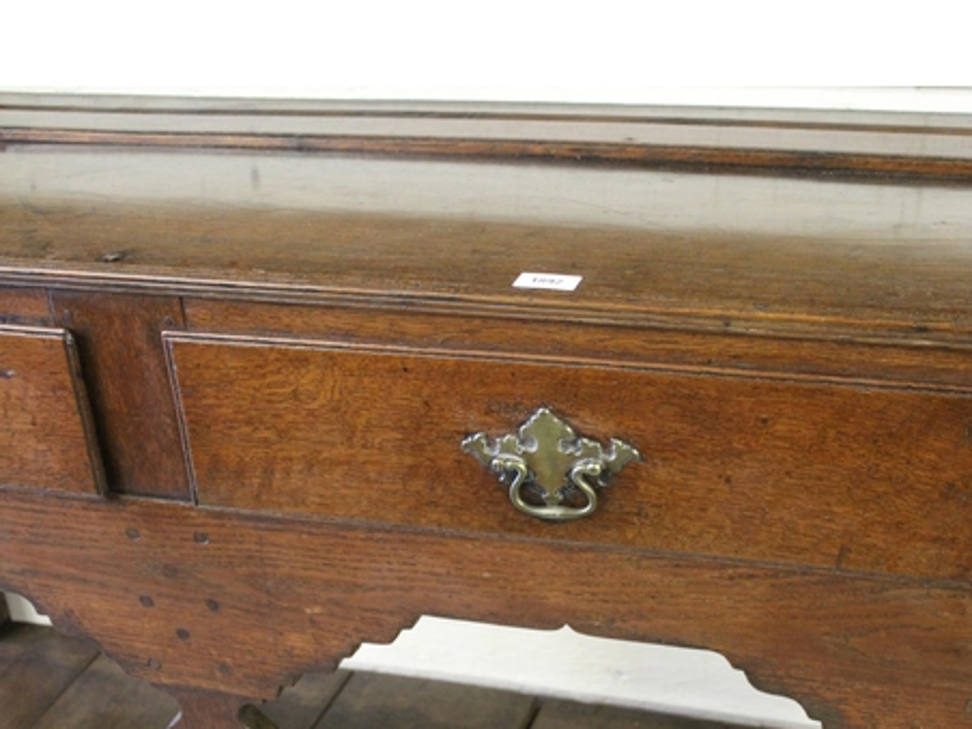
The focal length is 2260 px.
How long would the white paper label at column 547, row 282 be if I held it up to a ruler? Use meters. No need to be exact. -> Probably 0.04m.
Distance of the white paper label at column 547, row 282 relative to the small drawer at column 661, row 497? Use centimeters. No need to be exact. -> Best guess: 16cm.
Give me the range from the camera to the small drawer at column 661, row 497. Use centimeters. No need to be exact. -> Depth: 145cm.
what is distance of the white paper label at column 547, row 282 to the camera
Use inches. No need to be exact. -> I'd say 56in.
